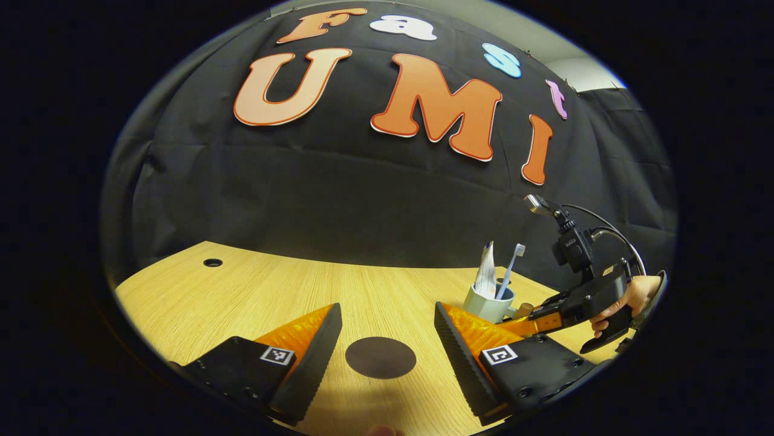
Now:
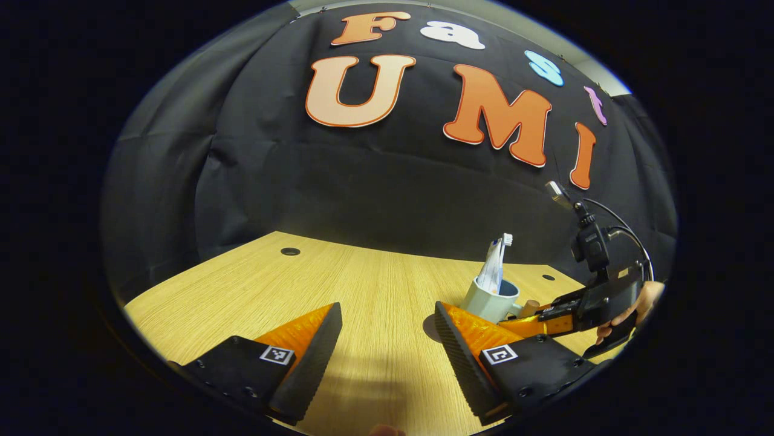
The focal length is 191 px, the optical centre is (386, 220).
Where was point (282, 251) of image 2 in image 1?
[204, 262]
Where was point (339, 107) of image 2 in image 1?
[264, 105]
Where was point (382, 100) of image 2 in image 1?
[307, 94]
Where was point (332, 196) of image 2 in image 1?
[253, 201]
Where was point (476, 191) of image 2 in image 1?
[410, 189]
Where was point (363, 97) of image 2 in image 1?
[289, 92]
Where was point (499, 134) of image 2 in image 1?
[436, 125]
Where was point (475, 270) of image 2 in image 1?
[415, 278]
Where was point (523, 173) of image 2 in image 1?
[466, 168]
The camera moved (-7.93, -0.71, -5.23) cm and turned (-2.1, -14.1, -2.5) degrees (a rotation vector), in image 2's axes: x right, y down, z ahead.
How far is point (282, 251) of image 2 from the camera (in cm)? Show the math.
Same point in image 1: (204, 262)
Lens distortion: too large to triangulate
Estimated depth ≈ 43.8 cm
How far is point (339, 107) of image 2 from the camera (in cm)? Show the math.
Same point in image 1: (264, 105)
Lens distortion: too large to triangulate
Estimated depth ≈ 43.3 cm
